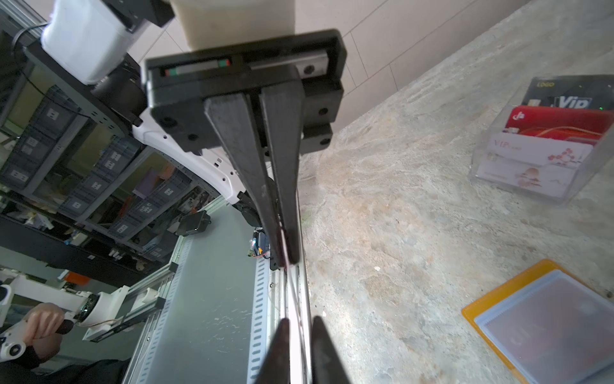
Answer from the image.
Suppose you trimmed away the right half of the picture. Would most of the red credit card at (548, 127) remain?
no
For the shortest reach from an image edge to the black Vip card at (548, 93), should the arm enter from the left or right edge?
right
